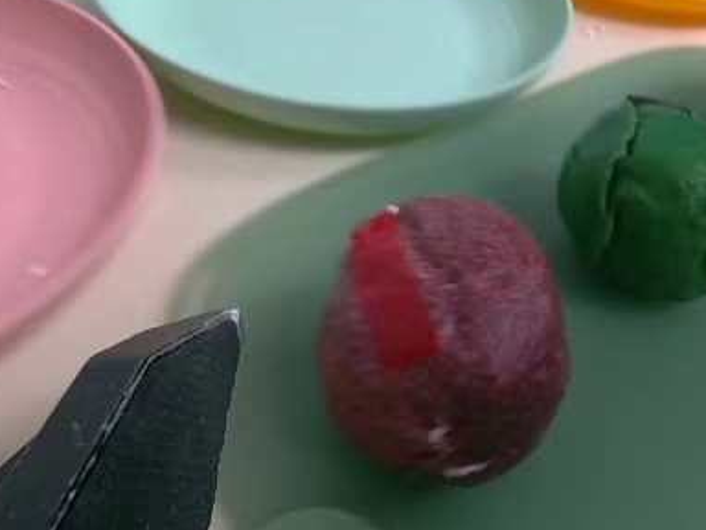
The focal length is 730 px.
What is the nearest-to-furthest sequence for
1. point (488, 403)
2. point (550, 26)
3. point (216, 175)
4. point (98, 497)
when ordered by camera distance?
point (98, 497) < point (488, 403) < point (216, 175) < point (550, 26)

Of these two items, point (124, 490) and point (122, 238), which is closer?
point (124, 490)

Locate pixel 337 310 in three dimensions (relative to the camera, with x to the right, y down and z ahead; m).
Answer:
(-0.003, 0.010, 0.156)

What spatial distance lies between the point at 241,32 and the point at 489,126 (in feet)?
0.348

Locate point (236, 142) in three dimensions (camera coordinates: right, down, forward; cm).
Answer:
(-3.8, -4.1, 24.8)

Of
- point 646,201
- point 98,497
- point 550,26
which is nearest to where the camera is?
point 98,497

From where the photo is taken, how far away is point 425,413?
0.457 feet

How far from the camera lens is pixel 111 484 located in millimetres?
67

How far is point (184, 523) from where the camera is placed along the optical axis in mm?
82

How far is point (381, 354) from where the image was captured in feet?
0.467

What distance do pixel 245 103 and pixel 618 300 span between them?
0.439 feet

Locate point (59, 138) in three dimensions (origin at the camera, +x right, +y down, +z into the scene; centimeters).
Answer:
(-9.0, -3.9, 23.3)

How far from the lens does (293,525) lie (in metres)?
0.154

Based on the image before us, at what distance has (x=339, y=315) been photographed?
15.4cm

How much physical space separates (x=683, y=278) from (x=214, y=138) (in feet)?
0.507

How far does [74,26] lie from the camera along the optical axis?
261 millimetres

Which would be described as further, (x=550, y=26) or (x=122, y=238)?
(x=550, y=26)

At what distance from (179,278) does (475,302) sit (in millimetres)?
94

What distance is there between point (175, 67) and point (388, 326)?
143 millimetres

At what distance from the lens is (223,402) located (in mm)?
96

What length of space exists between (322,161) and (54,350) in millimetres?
104

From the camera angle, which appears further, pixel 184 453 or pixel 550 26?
pixel 550 26

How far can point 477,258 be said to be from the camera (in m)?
0.146
